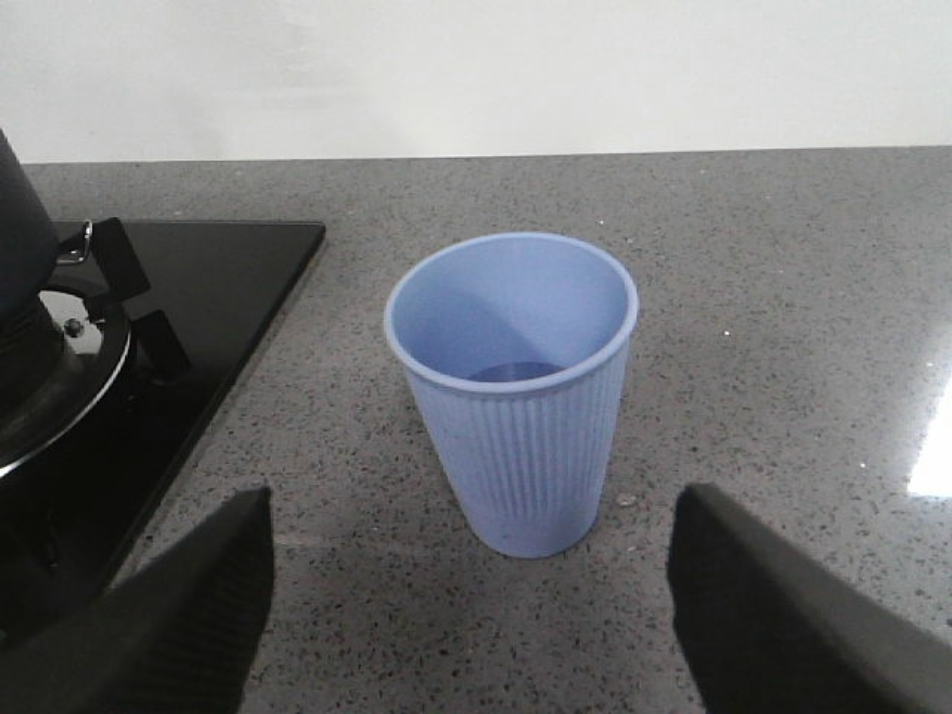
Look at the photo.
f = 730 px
Prompt: How far across, left or right, is the pale blue ribbed cup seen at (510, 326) from the jaws?
Response: 0.013 m right

Prompt: How far does the hand need to go straight ahead to be even with the pale blue ribbed cup?
Response: 0.170 m

